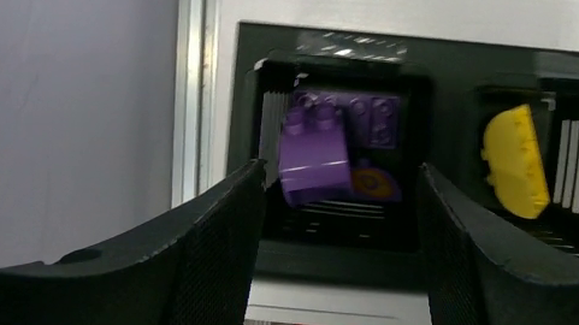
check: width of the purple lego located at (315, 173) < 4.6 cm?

yes

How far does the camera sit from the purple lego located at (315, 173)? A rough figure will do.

Estimated at 9 in.

